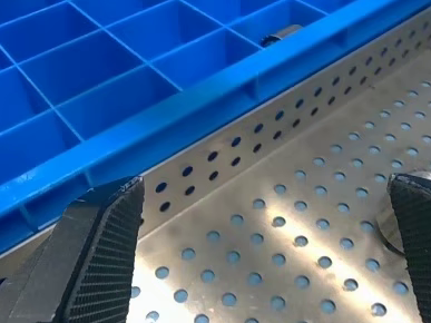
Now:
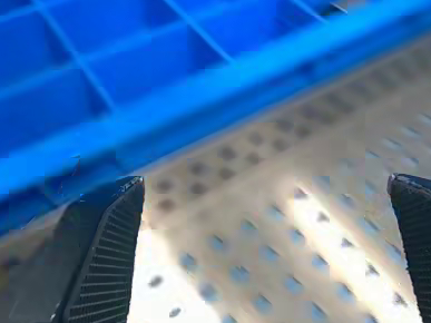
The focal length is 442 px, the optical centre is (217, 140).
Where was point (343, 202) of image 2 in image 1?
[298, 203]
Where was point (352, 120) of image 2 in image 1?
[301, 133]
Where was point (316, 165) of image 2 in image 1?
[272, 175]
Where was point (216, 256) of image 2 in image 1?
[186, 263]
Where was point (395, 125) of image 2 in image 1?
[341, 132]
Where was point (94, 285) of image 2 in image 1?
on the gripper
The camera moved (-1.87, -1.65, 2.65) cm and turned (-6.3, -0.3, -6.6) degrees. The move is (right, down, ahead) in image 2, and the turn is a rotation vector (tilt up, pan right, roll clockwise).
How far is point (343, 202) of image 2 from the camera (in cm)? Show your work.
Match in image 1: (298, 203)
Lens distortion: small
Without the rotation = (298, 203) rotated by (6.3, 0.3, 6.6) degrees = (295, 163)
Shift in x = 295 - 343 = -48 px
Pixels from centre = 295 - 217 = 78 px
Depth = (focal length * move right - pixels from centre * move ahead) / shift = (442 * (-1.87) - 78 * 2.65) / (-48) = (-826.54 - 206.7) / (-48) = -1033.24 / (-48) = 21.5 cm
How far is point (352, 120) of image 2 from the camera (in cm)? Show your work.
Match in image 1: (301, 133)
Lens distortion: small
Without the rotation = (301, 133) rotated by (6.3, 0.3, 6.6) degrees = (307, 94)
Shift in x = 307 - 352 = -45 px
Pixels from centre = 307 - 217 = 90 px
Depth = (focal length * move right - pixels from centre * move ahead) / shift = (442 * (-1.87) - 90 * 2.65) / (-45) = (-826.54 - 238.5) / (-45) = -1065.04 / (-45) = 23.7 cm
